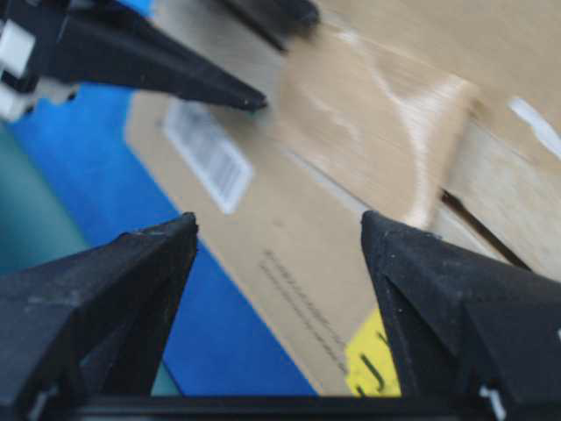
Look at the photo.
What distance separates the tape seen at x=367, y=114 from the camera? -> Approx. 188 mm.
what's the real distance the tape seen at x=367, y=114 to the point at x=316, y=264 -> Approx. 61 mm.
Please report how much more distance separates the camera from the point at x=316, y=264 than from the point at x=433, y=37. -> Approx. 44 mm.
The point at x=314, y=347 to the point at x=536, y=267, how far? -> Approx. 94 mm.
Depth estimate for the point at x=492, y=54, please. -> Approx. 158 mm.
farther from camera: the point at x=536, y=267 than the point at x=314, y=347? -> No.
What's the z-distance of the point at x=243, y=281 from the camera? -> Approx. 249 mm.
